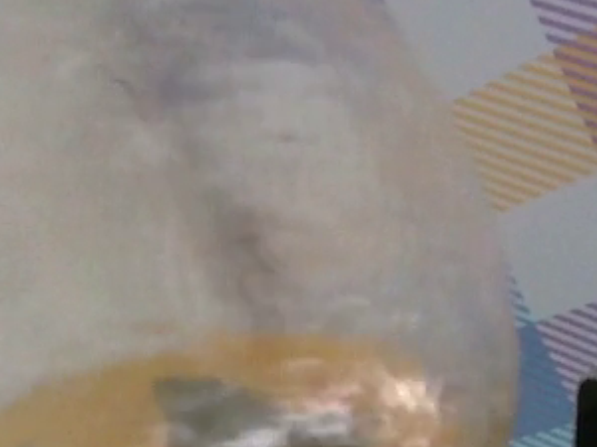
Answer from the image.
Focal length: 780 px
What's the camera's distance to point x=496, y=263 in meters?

~0.593 m

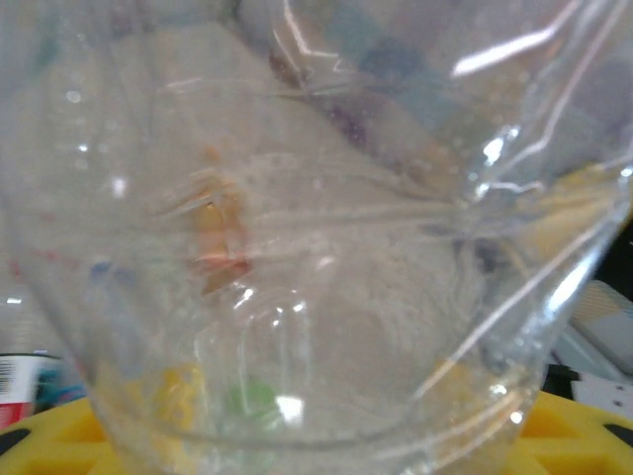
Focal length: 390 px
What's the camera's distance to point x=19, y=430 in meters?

~0.062 m

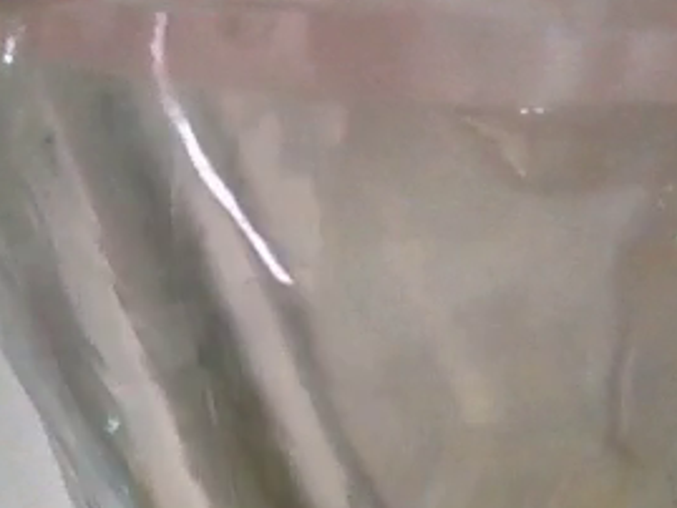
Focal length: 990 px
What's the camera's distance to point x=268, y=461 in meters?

~0.071 m

